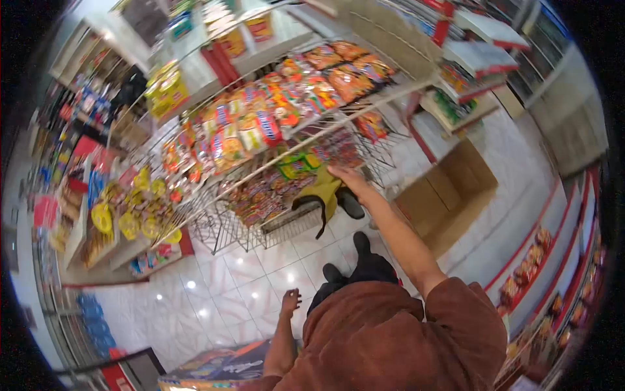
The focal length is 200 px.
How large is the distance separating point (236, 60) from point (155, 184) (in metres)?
0.526

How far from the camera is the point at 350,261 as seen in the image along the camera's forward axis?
1.357 m

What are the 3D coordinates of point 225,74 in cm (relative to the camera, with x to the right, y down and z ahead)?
(-26.7, -40.5, 51.4)

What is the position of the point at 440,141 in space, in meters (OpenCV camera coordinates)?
(1.146, -0.508, 1.410)

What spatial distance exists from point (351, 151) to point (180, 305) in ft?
6.793

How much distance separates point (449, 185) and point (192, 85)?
1136 mm

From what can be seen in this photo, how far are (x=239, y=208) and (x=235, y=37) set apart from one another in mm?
840

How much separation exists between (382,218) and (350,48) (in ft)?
1.772

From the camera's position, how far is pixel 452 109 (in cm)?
98.3

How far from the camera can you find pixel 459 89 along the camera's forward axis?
806 mm

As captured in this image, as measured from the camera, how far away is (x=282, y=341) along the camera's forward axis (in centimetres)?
46.0

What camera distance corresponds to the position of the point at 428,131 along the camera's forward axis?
1.506m

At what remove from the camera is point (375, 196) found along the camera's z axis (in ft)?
1.574

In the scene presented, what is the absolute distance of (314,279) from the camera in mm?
1399

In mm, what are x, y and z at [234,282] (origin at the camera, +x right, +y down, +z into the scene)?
(-594, 664, 1437)

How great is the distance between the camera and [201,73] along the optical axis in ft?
1.590

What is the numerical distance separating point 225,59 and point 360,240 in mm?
1311

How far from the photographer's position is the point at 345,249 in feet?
4.559
